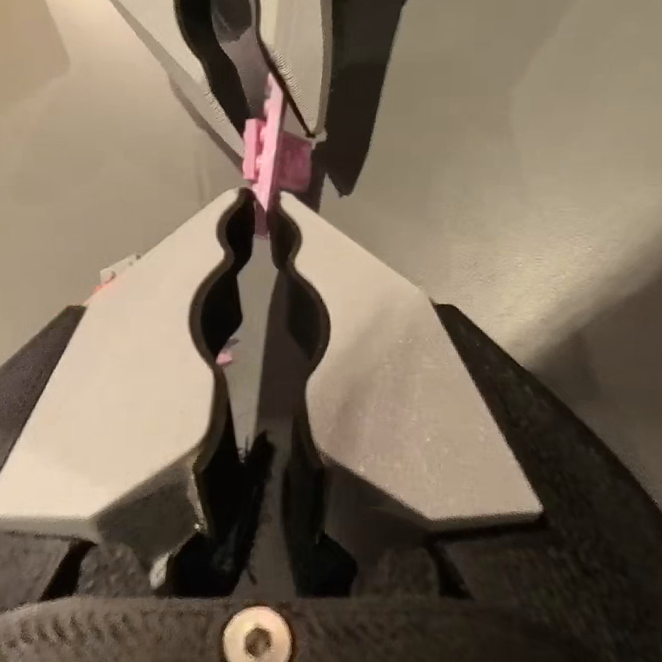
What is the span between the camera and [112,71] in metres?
0.228

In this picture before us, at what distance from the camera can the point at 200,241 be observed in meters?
0.108

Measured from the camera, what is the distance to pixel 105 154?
21.5cm

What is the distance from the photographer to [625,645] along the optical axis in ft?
0.205

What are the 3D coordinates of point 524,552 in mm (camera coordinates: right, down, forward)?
(20, 23, 68)

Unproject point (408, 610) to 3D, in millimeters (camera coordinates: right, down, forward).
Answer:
(6, 25, 58)

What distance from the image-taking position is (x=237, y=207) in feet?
0.392

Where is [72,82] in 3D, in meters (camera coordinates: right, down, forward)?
(-0.120, -0.116, 0.236)

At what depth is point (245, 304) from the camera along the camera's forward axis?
175mm

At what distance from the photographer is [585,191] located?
146 millimetres

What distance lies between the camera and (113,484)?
0.068 m

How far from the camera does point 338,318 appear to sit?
9.4 centimetres
